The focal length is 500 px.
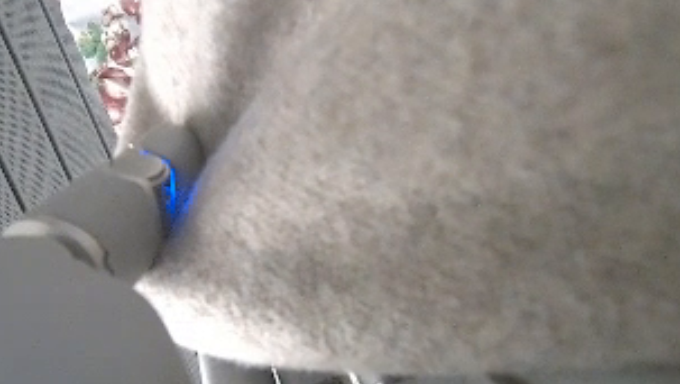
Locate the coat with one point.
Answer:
[559,102]

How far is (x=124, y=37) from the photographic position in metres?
0.729

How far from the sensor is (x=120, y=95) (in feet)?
2.410

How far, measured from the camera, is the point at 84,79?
1.621 metres

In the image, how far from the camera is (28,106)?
140.5 cm

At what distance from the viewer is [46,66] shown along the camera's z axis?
4.935 ft

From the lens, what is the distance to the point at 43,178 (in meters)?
1.376

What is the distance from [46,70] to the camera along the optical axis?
1499mm
